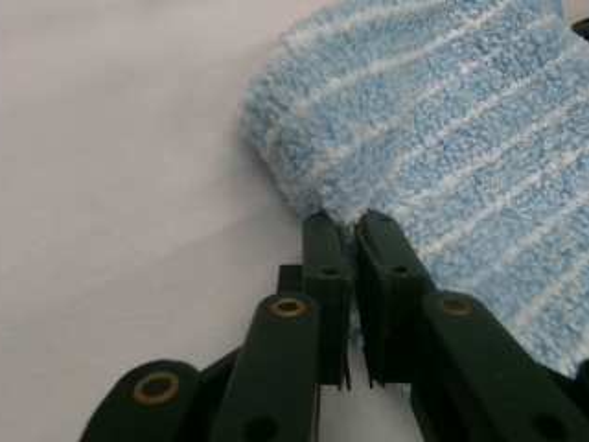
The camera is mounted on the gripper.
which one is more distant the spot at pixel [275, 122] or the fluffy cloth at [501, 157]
fluffy cloth at [501, 157]
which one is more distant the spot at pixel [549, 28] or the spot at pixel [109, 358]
spot at pixel [549, 28]
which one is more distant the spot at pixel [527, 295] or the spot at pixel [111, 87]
spot at pixel [111, 87]
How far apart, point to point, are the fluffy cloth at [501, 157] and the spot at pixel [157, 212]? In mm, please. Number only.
105
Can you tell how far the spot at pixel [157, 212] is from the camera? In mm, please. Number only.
112
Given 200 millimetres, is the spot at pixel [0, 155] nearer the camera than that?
yes
